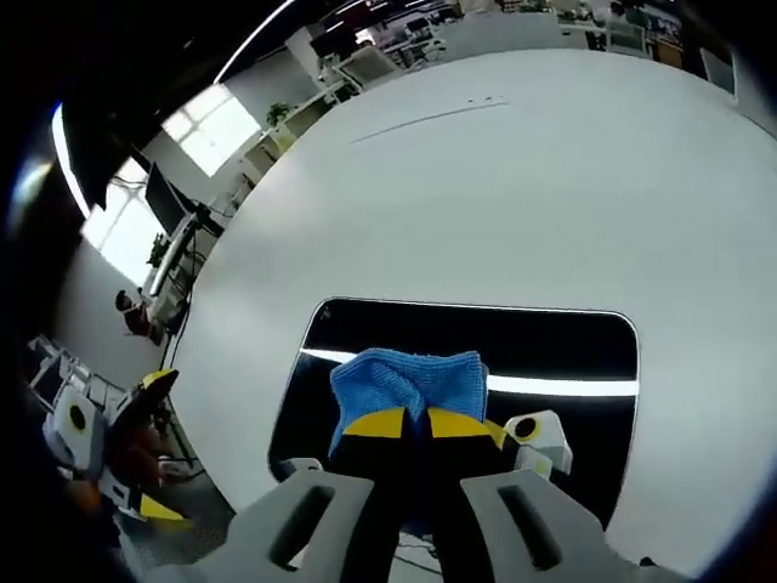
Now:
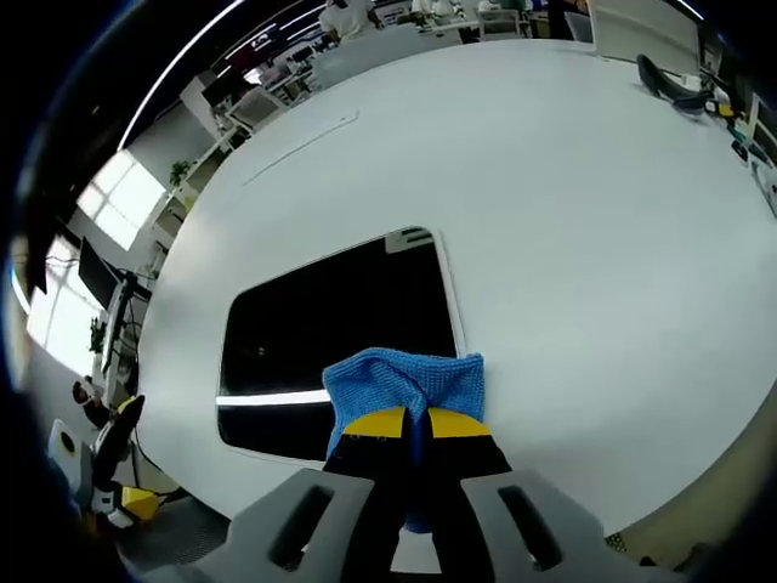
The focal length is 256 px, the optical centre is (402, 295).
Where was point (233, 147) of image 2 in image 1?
[339, 100]
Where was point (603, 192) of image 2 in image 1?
out of view
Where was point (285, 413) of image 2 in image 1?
hidden
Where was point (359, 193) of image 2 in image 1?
[526, 218]
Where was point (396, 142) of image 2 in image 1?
[568, 158]
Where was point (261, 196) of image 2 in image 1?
[374, 165]
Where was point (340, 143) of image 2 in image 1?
[487, 131]
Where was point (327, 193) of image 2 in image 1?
[475, 197]
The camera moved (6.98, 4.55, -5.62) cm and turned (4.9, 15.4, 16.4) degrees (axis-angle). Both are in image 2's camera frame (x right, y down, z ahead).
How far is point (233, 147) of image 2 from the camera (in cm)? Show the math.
Same point in image 1: (339, 100)
Lens distortion: too large to triangulate
Estimated depth ≈ 265.2 cm
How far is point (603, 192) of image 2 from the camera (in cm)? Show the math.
Same point in image 1: out of view, so can't triangulate
Estimated depth ≈ 14.9 cm
